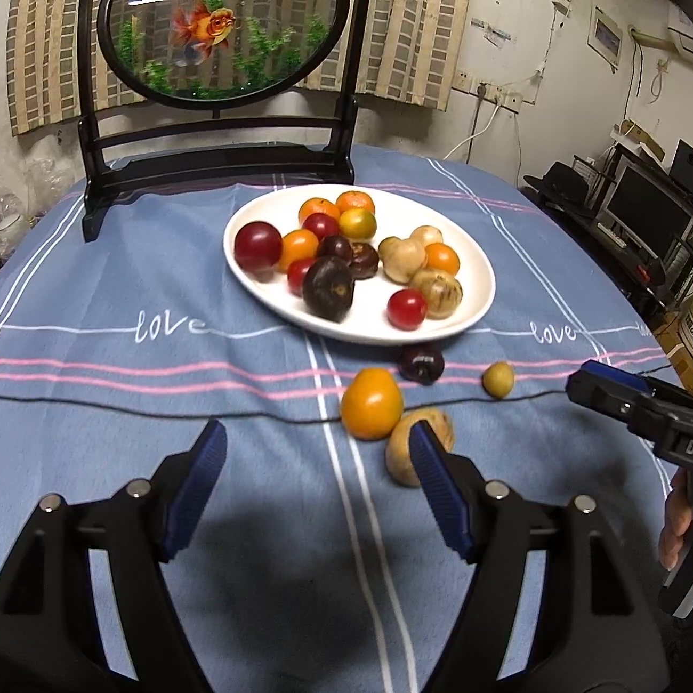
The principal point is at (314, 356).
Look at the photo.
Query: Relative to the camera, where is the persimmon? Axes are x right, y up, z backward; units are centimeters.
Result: [3.1, -3.6, -18.0]
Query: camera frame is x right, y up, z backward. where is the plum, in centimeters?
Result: [7.2, -1.8, -21.8]
